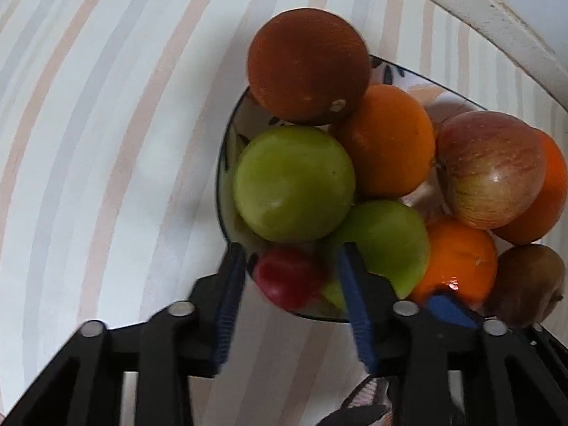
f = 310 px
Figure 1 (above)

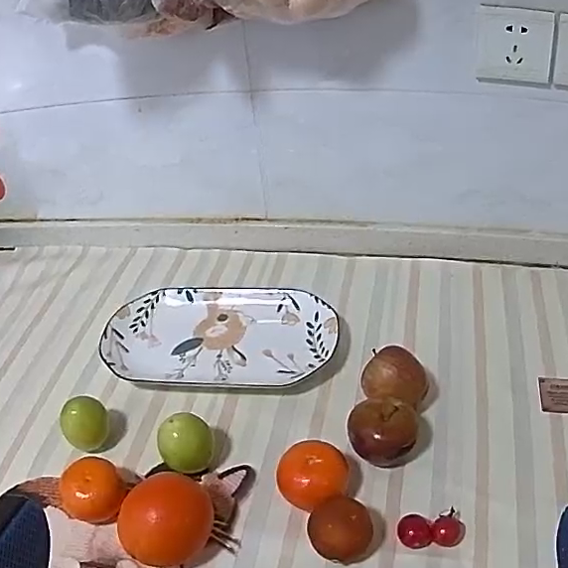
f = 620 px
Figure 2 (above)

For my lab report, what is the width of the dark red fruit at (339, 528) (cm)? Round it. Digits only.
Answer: 5
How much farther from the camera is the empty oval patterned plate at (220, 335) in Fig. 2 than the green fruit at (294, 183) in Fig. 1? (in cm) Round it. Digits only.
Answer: 60
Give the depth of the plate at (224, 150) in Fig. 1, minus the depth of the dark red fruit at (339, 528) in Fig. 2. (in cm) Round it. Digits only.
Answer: -33
